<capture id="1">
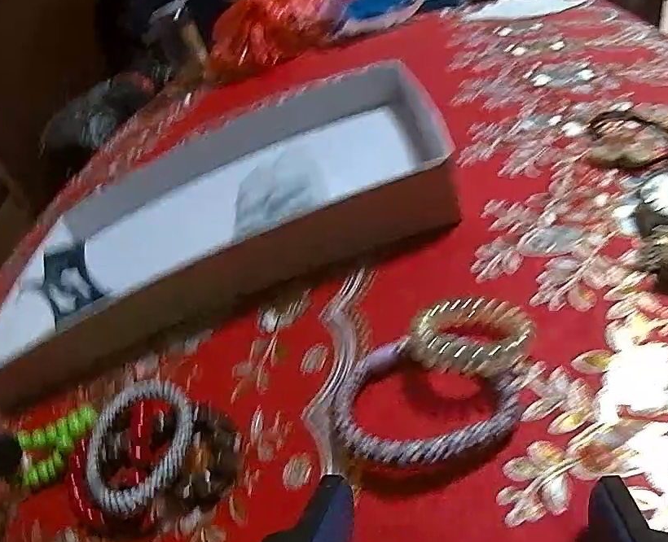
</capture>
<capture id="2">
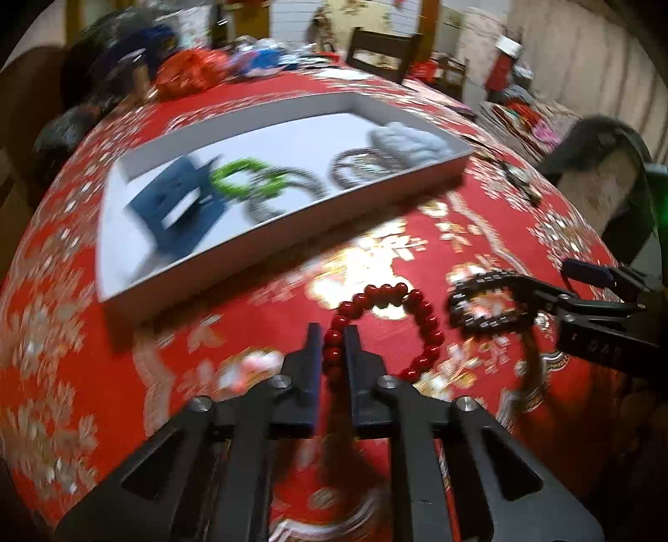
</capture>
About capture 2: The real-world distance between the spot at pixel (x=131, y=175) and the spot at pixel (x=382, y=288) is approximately 29.1 centimeters.
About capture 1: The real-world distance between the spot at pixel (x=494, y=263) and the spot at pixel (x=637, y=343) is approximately 7.2 centimeters.
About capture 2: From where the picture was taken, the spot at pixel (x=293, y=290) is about 14.9 centimeters away.
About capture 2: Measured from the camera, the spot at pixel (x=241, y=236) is 12.8 centimeters away.
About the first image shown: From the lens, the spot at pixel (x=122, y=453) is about 19.2 centimeters away.
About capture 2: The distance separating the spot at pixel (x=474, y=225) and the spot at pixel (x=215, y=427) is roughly 22.6 centimeters.
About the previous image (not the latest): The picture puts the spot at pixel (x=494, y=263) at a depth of 20.2 centimeters.
